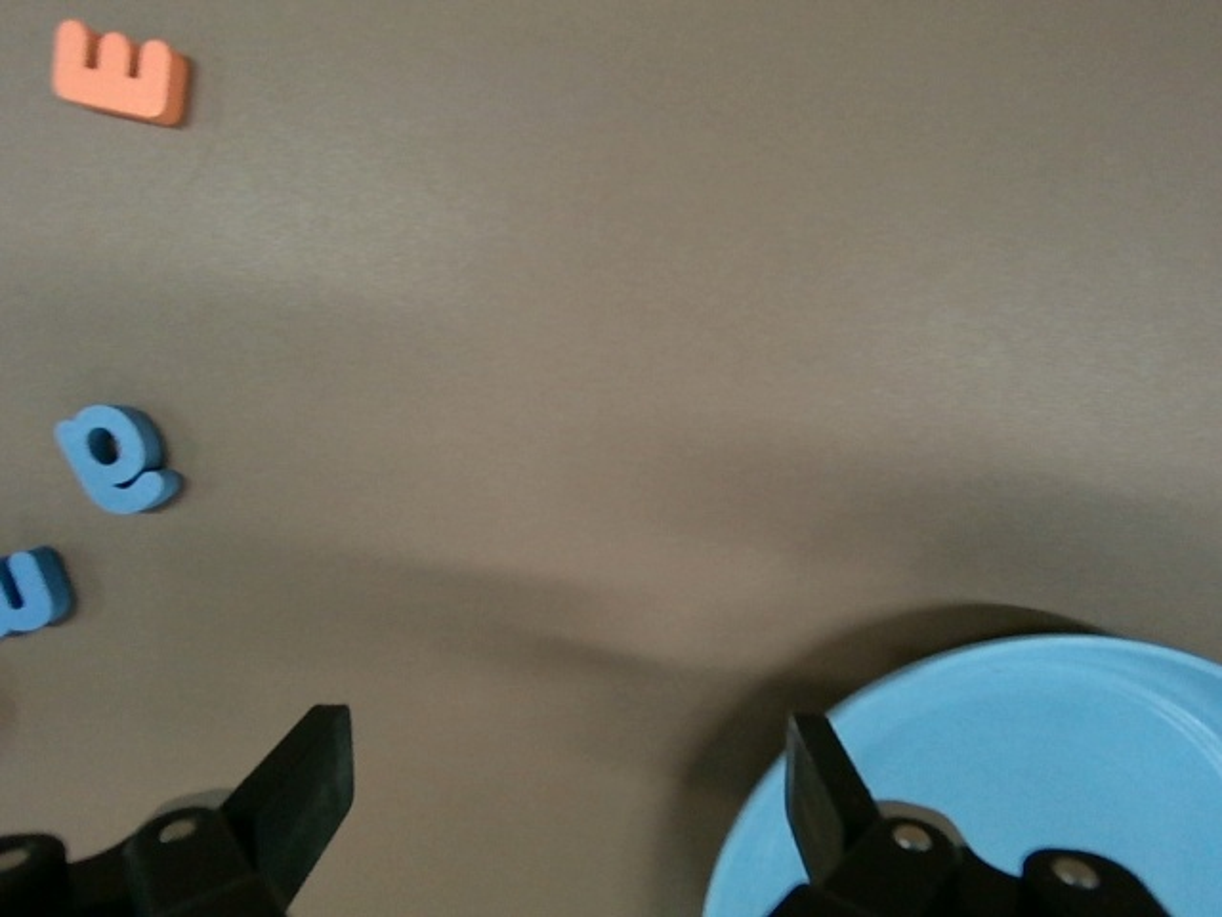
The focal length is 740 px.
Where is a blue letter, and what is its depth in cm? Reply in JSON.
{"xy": [113, 459], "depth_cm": 22.3}
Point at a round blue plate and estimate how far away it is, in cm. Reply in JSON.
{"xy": [1011, 763], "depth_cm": 22.7}
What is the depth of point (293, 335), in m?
0.217
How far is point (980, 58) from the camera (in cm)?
20.1
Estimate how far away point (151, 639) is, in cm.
23.3
